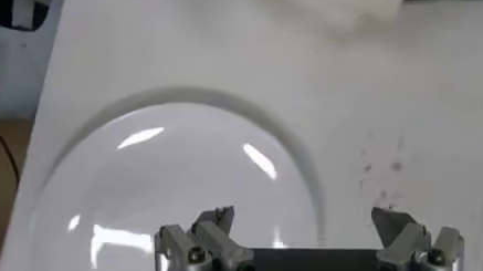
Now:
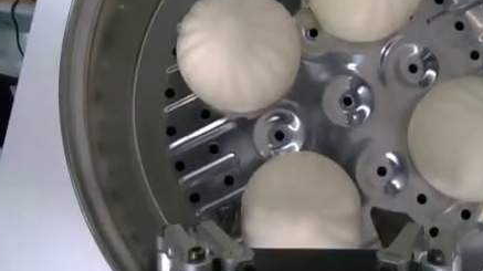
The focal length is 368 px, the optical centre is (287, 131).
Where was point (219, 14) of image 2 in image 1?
out of view
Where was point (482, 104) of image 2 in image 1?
out of view
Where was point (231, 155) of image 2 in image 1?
out of view
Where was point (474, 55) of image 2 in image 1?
out of view
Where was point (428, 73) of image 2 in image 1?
out of view
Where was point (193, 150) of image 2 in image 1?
out of view
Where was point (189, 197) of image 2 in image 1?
out of view
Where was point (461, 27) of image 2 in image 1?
out of view
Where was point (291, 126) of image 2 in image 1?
out of view
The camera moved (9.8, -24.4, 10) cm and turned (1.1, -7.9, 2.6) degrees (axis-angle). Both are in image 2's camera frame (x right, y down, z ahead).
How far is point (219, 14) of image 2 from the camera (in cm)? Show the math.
In image 1: out of view, so can't triangulate
Depth ≈ 20.5 cm
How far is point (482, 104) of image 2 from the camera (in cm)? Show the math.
In image 1: out of view, so can't triangulate
Depth ≈ 20.2 cm
